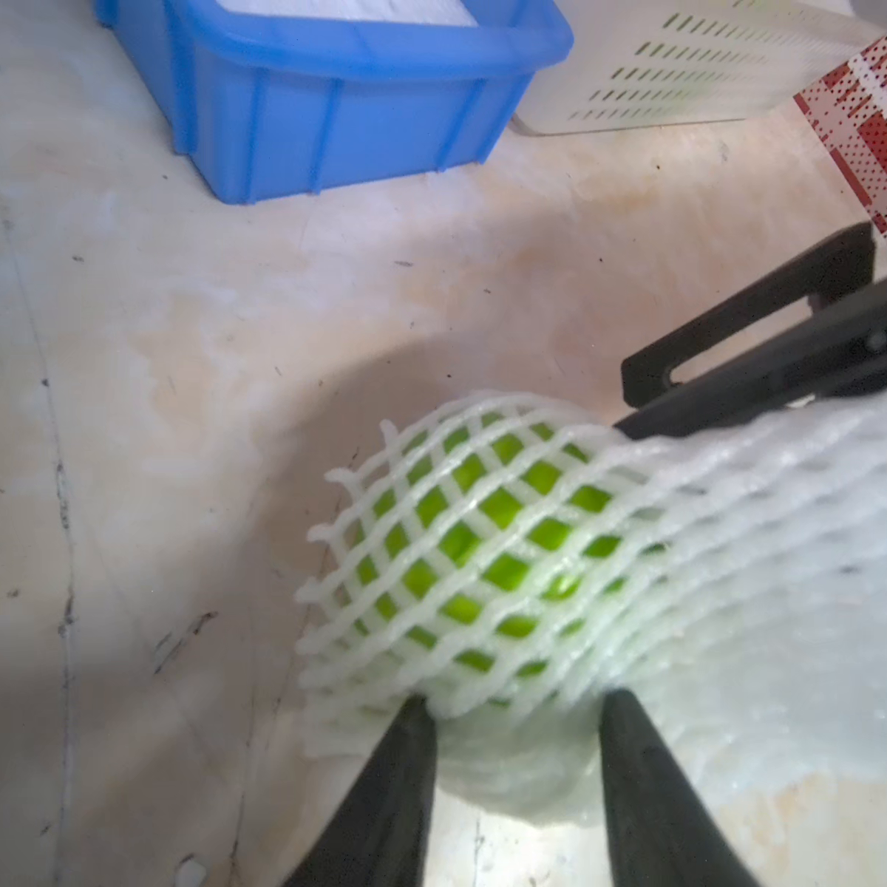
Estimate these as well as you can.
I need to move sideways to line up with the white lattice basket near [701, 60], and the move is 8.8 centimetres to the right.
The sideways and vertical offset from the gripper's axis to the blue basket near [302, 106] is 5.8 centimetres to the left and 10.2 centimetres up.
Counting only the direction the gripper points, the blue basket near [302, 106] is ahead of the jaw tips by 9.8 centimetres.
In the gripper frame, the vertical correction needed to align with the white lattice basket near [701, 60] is 13.1 centimetres up.
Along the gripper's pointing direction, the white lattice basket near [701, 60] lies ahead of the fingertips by 22.3 centimetres.
